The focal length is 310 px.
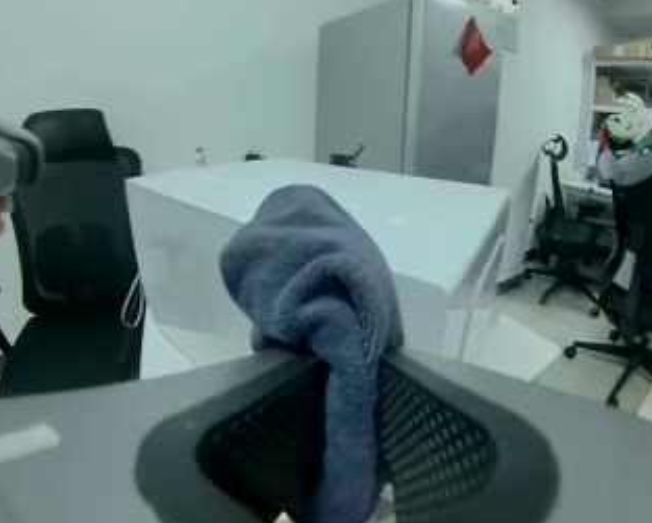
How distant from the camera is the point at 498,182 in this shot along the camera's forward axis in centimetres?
160.6

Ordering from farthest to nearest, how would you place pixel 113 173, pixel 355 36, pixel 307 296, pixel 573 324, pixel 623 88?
pixel 623 88 > pixel 573 324 > pixel 113 173 > pixel 355 36 > pixel 307 296

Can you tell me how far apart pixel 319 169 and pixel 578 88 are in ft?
9.77

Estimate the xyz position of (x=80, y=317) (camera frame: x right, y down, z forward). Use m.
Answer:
(-0.913, 0.245, 1.055)

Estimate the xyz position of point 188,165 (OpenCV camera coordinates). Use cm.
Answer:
(-55.8, -36.4, 117.8)

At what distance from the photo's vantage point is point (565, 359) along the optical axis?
1389mm

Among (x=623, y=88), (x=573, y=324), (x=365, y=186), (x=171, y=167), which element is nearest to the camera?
(x=365, y=186)

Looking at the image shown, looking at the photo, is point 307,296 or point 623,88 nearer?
point 307,296

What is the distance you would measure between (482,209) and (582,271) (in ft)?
7.81

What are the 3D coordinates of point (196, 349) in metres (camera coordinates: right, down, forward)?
(-0.170, 0.119, 0.412)

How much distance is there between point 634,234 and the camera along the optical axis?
958mm

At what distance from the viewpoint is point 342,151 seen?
110.6cm

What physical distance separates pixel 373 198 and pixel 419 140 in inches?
23.17

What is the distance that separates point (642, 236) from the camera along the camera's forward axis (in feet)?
3.02

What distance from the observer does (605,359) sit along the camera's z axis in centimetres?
132.4

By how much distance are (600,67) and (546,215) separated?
1.66 meters

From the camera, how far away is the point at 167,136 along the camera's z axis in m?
1.10

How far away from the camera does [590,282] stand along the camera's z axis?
1.86 meters

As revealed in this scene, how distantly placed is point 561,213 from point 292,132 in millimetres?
1737

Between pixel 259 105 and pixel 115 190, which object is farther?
pixel 259 105

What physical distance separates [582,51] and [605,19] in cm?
81.4

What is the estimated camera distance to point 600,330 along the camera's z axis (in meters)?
1.53
